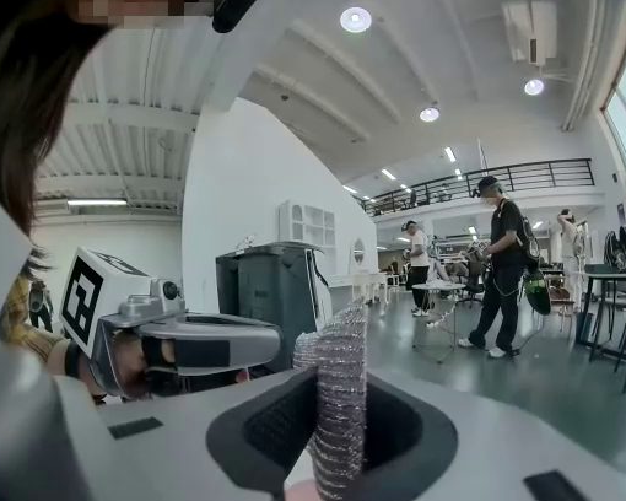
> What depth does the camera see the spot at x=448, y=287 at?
3.9 feet.
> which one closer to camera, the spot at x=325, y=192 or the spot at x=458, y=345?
The spot at x=458, y=345.
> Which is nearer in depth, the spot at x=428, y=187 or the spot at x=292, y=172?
The spot at x=292, y=172.
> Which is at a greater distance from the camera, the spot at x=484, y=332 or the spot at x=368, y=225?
The spot at x=368, y=225.
